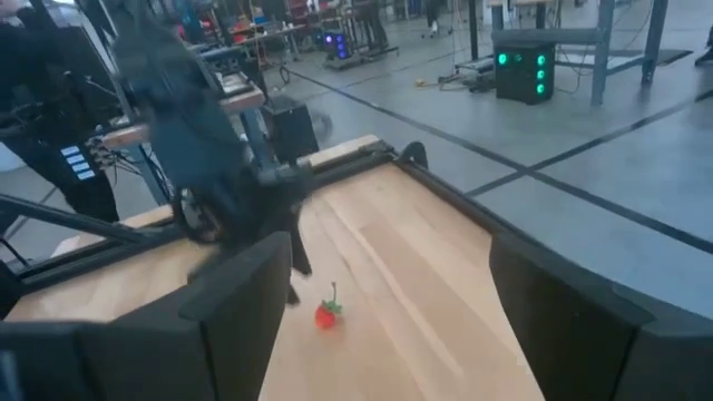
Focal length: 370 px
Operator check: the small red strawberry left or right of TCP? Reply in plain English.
Hmm, left.
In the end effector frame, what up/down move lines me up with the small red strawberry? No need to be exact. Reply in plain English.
211 mm down in the tool frame.
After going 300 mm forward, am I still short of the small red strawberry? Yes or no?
no
